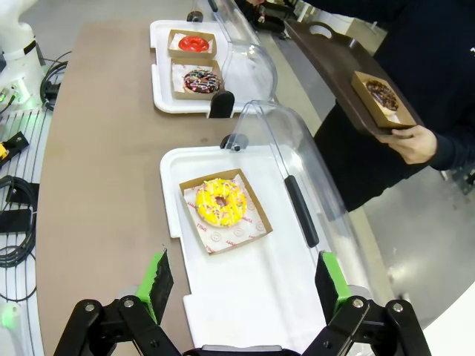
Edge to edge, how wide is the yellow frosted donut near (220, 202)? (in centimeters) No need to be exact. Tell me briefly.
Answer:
Somewhere near 9 centimetres.
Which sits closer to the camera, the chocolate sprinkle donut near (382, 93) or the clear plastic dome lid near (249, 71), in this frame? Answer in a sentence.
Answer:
Pretty sure it's the chocolate sprinkle donut.
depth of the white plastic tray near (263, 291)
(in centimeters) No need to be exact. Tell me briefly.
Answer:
44 centimetres, roughly.
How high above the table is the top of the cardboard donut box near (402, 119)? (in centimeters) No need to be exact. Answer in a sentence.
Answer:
Its top is 25 centimetres up.
